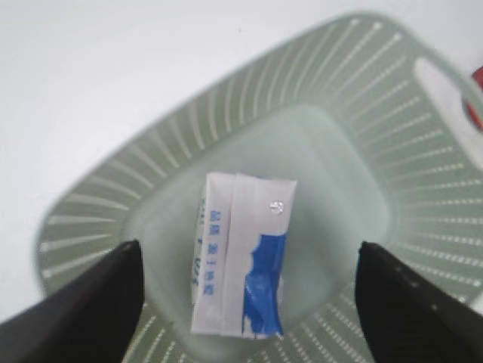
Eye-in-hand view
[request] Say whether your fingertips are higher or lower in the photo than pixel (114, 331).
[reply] In the photo, the fingertips appear higher than pixel (114, 331).
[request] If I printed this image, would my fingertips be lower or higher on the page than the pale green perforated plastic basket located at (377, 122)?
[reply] In the image, the fingertips appear lower than the pale green perforated plastic basket located at (377, 122).
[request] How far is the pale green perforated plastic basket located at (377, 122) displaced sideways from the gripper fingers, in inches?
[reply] For the pale green perforated plastic basket located at (377, 122): 3.4 in to the right.
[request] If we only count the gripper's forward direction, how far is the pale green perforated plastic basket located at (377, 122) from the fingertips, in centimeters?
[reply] Estimated 14.2 cm.
